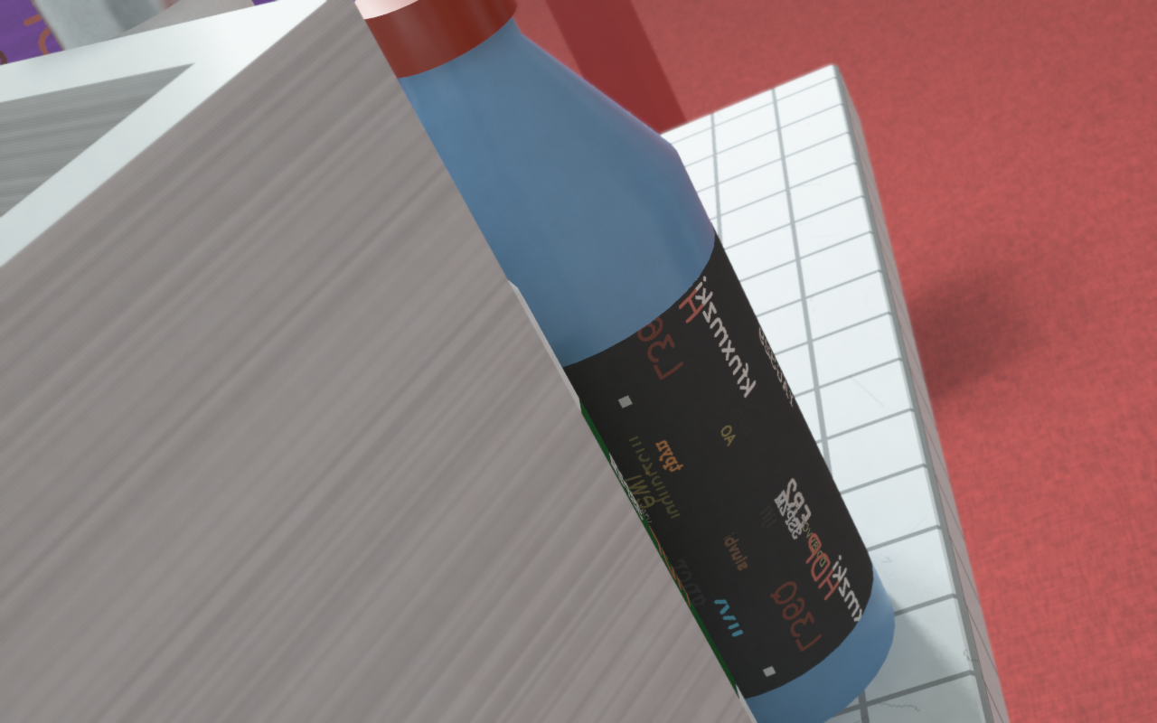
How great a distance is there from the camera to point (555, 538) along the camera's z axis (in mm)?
218

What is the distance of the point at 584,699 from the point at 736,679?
161 mm

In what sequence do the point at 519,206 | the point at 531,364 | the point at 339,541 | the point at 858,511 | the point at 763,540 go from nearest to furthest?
the point at 339,541 < the point at 531,364 < the point at 519,206 < the point at 763,540 < the point at 858,511

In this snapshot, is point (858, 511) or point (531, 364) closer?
point (531, 364)

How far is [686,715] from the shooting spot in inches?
9.37

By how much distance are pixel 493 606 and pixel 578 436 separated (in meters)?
0.026

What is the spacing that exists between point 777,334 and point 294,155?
35.8 centimetres

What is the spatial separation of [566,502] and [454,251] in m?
0.037

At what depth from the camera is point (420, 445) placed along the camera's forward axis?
0.202m

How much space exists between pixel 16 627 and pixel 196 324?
36mm

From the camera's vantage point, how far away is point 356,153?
19.4cm

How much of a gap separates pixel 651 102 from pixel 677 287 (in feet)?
4.339

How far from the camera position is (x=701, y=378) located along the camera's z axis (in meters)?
0.345

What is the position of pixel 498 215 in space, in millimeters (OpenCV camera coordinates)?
(-15, -28, 328)

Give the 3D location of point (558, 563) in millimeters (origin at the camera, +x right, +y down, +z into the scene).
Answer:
(-3, 26, 219)

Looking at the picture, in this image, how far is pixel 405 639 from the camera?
20.0 cm

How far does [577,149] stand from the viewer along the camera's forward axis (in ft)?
1.079

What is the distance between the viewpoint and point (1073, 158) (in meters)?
2.136

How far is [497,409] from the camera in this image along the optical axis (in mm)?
211

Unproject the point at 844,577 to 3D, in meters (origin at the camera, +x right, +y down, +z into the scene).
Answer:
(0.059, 0.048, 0.381)

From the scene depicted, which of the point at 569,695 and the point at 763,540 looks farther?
the point at 763,540

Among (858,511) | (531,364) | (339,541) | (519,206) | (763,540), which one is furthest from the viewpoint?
(858,511)

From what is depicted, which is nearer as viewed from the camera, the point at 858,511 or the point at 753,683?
the point at 753,683
